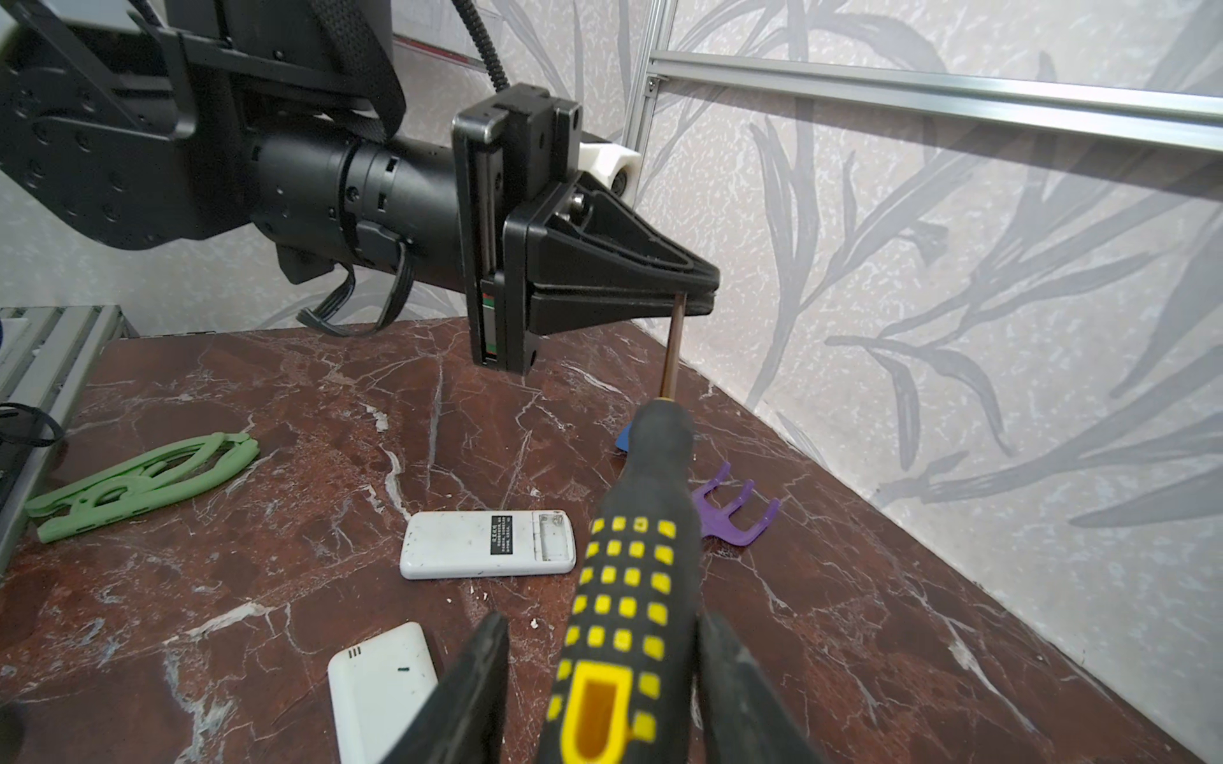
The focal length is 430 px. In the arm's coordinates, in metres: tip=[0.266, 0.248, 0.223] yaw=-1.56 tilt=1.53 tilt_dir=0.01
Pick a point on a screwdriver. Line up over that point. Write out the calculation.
Screwdriver: pixel (622, 688)
Where the gripper would land: (590, 631)
Offset right in the image ≈ 0.002 m
Offset up in the image ≈ -0.019 m
Image right, in the arm's axes = (cos(yaw), sin(yaw)) = (cos(-1.56), sin(-1.56)) = (0.011, -1.000)
Image up, in the arm's axes = (-sin(yaw), cos(yaw)) = (1.000, 0.011)
Move = offset right × image right + offset up × image up = 0.002 × (0.011, -1.000) + (-0.019) × (1.000, 0.011) = (-0.019, -0.002) m
New position = tip + move = (0.266, 0.248) + (-0.019, -0.002) = (0.247, 0.246) m
Length of the move = √((-0.019)² + (-0.002)²) = 0.019 m
Lined up already (within 0.02 m)? 0.019 < 0.02, so yes
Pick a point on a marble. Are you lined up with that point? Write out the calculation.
Marble: pixel (176, 624)
Where the gripper would land: (590, 631)
Offset right in the image ≈ -0.224 m
Offset up in the image ≈ 0.111 m
Image right, in the arm's axes = (cos(yaw), sin(yaw)) = (cos(-1.56), sin(-1.56)) = (0.011, -1.000)
Image up, in the arm's axes = (-sin(yaw), cos(yaw)) = (1.000, 0.011)
Move = offset right × image right + offset up × image up = -0.224 × (0.011, -1.000) + 0.111 × (1.000, 0.011) = (0.109, 0.225) m
New position = tip + move = (0.266, 0.248) + (0.109, 0.225) = (0.375, 0.473) m
Length of the move = √(0.109² + 0.225²) = 0.250 m
Lined up (within 0.02 m)? 0.250 ≥ 0.02, so no
